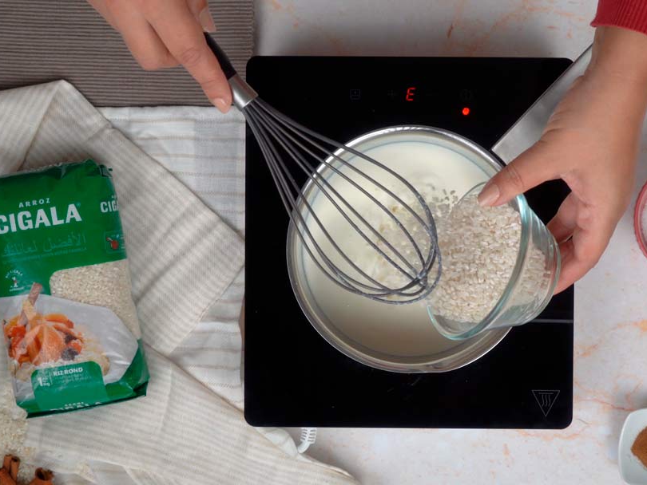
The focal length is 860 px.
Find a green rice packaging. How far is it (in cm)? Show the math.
Location: (63, 288)
Opposite edges: (41, 169), (85, 407)
Span in pixels = sqrt((85 - 41)^2 + (407 - 169)^2) = 242 px
Actual span ≈ 20.2 cm
Depth = focal length * actual span / span in pixels = 860 * 20.2 / 242 = 71.8 cm
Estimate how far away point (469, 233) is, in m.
0.592
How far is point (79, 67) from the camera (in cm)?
74.4
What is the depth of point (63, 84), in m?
0.741
